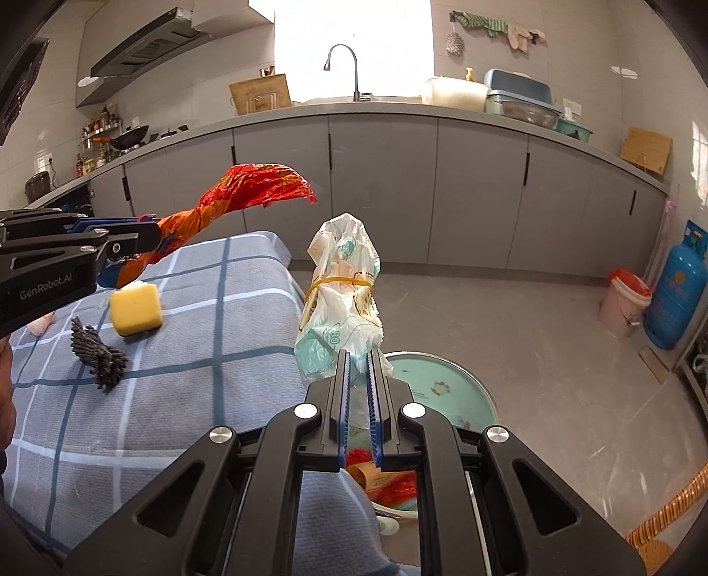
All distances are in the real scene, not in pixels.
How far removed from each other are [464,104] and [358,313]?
111.0 centimetres

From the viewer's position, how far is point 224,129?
94.4cm

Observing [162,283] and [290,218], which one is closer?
[162,283]

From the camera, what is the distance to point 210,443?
0.060m

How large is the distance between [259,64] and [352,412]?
1.900 meters

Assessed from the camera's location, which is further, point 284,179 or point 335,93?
point 335,93

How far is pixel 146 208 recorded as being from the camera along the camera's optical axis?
1180 mm

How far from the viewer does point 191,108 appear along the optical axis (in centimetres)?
132.8

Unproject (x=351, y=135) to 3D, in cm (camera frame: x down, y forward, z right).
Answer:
(-61.0, 95.1, -1.2)

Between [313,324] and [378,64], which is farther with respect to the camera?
[378,64]

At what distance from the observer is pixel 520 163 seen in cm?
90.9

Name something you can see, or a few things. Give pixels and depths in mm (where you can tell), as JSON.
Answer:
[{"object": "dark scrubber", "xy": [100, 352]}, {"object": "white-and-teal plastic bag", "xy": [343, 293], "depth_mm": 162}, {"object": "mint-green basin", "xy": [447, 377], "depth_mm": 362}, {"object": "pink bucket", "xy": [624, 301]}, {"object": "yellow sponge", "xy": [135, 308], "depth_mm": 246}]

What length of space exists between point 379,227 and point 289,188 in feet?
3.384

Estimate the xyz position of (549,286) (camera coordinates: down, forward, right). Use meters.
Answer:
(-0.026, 1.209, 1.055)

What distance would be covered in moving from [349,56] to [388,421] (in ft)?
5.556

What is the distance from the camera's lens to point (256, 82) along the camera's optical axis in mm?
1145

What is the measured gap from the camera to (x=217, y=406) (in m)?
0.190

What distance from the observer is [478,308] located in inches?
42.65
